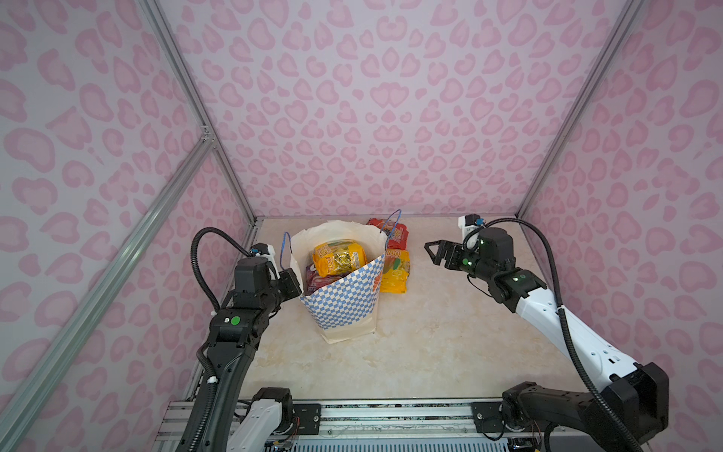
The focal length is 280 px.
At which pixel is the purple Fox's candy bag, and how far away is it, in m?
(313, 281), 0.869 m
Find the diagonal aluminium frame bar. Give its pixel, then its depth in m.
(90, 307), 0.530 m
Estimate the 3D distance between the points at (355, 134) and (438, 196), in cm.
43.8
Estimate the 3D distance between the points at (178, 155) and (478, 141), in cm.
97.0
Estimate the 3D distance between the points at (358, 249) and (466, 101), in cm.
58.8
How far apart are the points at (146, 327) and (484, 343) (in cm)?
94.7
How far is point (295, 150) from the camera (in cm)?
101.9
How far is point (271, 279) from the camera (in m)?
0.64
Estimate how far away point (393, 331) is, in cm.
91.0
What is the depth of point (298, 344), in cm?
88.3
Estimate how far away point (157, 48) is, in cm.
73.4
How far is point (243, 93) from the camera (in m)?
0.87
